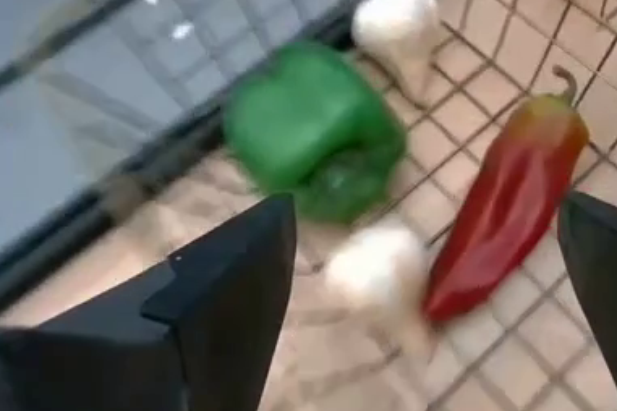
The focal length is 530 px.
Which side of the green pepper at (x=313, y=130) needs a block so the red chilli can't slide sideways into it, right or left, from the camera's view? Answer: right
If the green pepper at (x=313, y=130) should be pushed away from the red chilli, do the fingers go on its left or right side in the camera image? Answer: right
